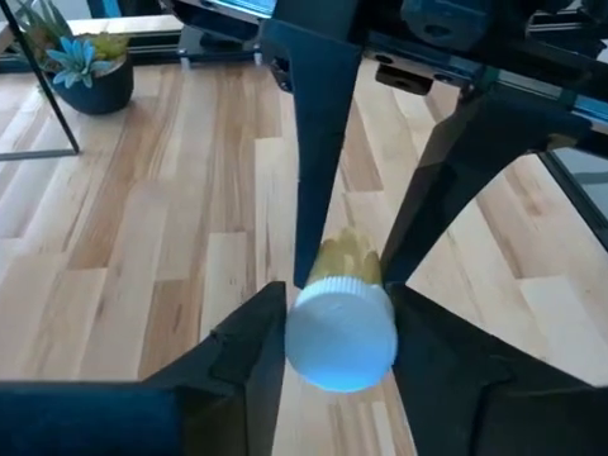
Q: Looking at this photo, is the white ribbed cap at column 338, row 336 or the surface at column 384, row 397 farther from where the picture was taken?
A: the surface at column 384, row 397
Q: i need the depth for the surface at column 541, row 223
No need to be exact. Say it as you would aloud.
A: fifteen inches
Q: i need the depth for the surface at column 214, row 347
No need to be exact. Say it as you would aloud.
A: three inches
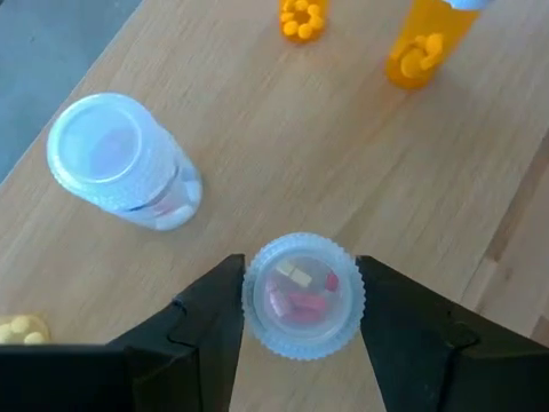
Q: Looking at this photo, is the surface at column 443, row 52 or the surface at column 183, row 69 farther from where the picture was taken?
A: the surface at column 183, row 69
Q: i need the depth for the surface at column 444, row 148
No need to be exact. Say it as you would aloud.
A: six inches
Q: i need the depth for the surface at column 128, row 269
No need to be exact. Say it as you would aloud.
A: six inches
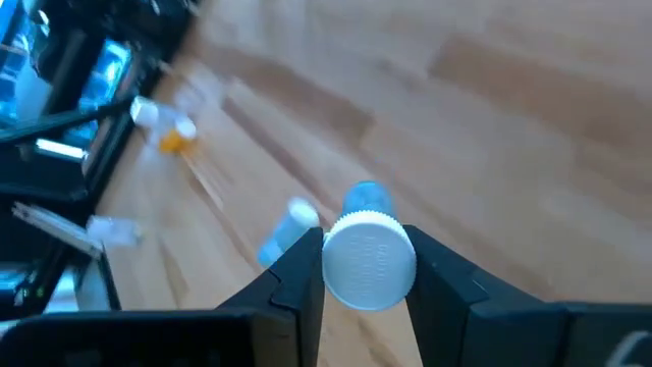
Q: Looking at this photo, is the white-capped blue bottle at column 368, row 253 or the surface at column 367, row 104 farther from where the picture was taken?
A: the surface at column 367, row 104
Q: i need the depth for the surface at column 533, row 245
No need to be exact. Say it as you would aloud.
A: seven inches
Q: i need the depth for the surface at column 52, row 171
No need to be exact. Say it as you would aloud.
A: twenty-three inches
